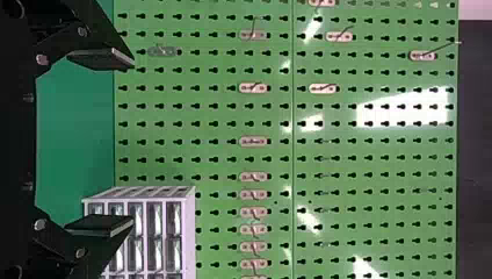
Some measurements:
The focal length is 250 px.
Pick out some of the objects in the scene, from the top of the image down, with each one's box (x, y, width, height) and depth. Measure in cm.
green metal pegboard: [115, 0, 342, 279], 70.7 cm
metal pegboard hook: [147, 43, 34, 14], 67.3 cm
white plastic drawer cabinet: [82, 186, 114, 93], 53.9 cm

